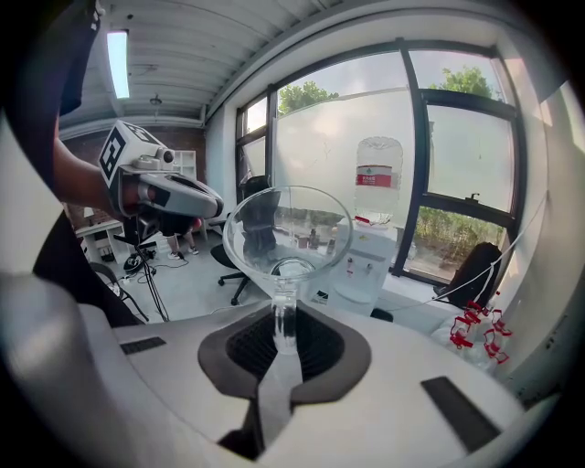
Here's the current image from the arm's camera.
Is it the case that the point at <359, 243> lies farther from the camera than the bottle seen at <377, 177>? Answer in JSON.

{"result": true}

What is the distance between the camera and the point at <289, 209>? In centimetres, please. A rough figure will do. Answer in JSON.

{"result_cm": 12}

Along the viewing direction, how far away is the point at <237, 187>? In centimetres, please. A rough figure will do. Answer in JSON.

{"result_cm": 253}

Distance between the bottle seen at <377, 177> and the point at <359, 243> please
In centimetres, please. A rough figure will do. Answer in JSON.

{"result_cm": 35}

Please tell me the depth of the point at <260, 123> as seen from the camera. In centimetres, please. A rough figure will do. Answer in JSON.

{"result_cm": 189}

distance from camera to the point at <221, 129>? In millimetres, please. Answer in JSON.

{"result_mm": 2088}

